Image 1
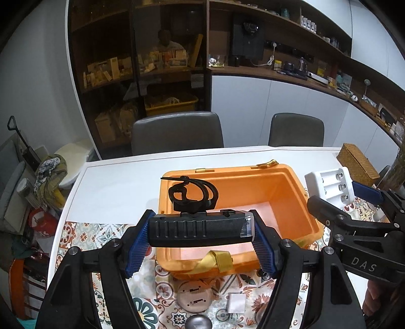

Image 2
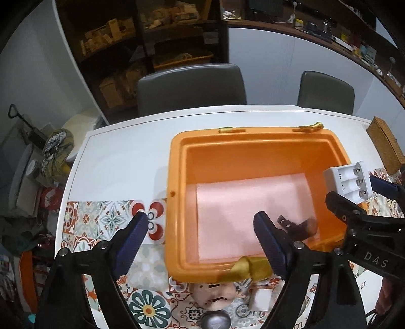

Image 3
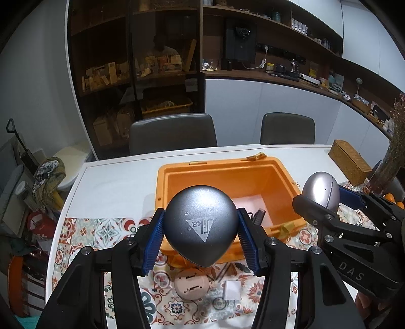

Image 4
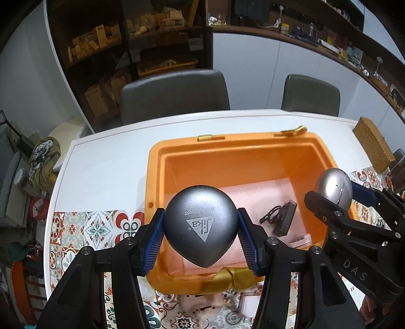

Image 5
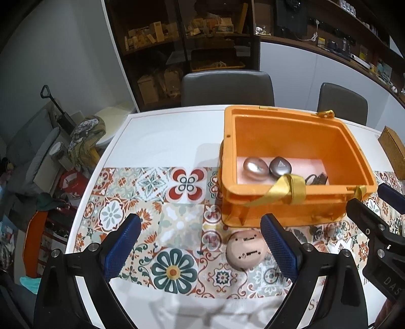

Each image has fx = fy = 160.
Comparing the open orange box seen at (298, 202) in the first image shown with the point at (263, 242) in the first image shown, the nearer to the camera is the point at (263, 242) in the first image shown.
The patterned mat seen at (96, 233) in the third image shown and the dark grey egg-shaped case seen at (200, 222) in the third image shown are 42 cm apart.
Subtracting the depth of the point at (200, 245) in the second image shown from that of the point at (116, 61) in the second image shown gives 57 cm.
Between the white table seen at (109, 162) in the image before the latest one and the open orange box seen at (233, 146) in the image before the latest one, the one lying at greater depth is the white table.
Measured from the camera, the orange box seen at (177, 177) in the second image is 19 cm away.
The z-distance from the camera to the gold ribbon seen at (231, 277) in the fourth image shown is 12 cm.
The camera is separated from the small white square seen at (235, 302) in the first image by 23 cm.
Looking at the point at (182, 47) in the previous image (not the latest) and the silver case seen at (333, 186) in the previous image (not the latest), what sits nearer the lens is the silver case seen at (333, 186) in the previous image (not the latest).
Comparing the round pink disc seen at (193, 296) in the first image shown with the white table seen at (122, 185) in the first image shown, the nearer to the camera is the round pink disc.
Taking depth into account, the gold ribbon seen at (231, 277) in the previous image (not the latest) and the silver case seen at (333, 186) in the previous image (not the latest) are 13 cm apart.
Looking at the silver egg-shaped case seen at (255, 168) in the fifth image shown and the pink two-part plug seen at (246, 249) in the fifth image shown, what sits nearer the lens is the pink two-part plug.
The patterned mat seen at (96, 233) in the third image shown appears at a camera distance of 35 cm.
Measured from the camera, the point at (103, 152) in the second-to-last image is 41 cm away.
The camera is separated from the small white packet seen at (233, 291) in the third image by 25 cm.
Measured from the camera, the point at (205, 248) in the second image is 26 cm away.
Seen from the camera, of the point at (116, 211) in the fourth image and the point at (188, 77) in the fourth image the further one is the point at (188, 77) in the fourth image.
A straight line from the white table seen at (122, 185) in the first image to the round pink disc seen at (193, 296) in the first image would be 41 cm long.
